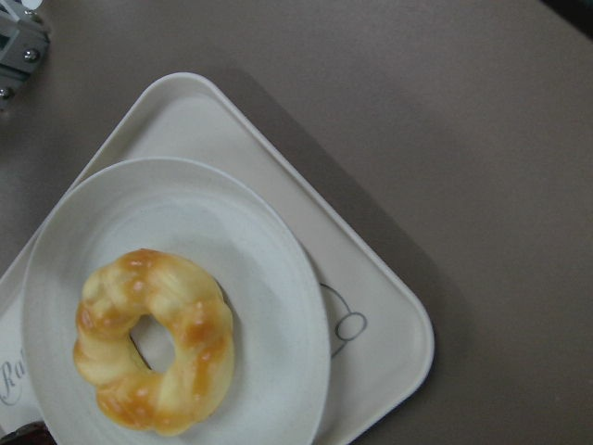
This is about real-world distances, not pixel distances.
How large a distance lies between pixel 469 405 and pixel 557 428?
3.8cm

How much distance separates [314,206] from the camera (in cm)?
23.1

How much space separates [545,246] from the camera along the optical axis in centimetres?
19.7

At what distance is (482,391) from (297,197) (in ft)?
0.436

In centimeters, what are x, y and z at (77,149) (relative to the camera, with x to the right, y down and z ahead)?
(-14.8, -4.8, 28.8)

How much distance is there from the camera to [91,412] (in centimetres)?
27.3

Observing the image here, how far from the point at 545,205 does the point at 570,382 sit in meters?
0.081

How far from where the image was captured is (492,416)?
0.205 metres

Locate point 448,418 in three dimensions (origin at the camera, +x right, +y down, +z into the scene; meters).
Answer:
(0.075, 0.098, 0.211)

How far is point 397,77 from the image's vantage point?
21.7cm

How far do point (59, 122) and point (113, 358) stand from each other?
16.3cm

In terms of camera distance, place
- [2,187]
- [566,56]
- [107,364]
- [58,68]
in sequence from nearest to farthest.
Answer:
[566,56], [107,364], [58,68], [2,187]

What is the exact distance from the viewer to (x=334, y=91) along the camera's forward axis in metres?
0.228

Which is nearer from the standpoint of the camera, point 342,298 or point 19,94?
point 342,298

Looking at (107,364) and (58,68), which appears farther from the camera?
(58,68)

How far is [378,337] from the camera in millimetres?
221

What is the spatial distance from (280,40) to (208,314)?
0.154 metres

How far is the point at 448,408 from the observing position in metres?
0.211

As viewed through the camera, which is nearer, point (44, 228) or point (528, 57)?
point (528, 57)

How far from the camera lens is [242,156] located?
0.803ft

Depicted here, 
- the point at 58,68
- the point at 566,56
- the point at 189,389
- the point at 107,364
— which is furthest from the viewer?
the point at 58,68

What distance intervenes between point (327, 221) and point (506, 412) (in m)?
0.126

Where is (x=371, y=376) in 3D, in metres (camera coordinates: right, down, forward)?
(0.038, 0.081, 0.222)
